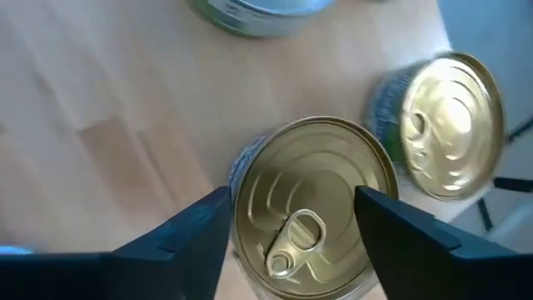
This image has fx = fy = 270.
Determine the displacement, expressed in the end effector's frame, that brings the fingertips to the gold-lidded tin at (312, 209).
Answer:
1.3 centimeters to the right / 3.2 centimeters down / 4.0 centimeters forward.
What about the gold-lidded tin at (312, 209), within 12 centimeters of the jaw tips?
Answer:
Yes.
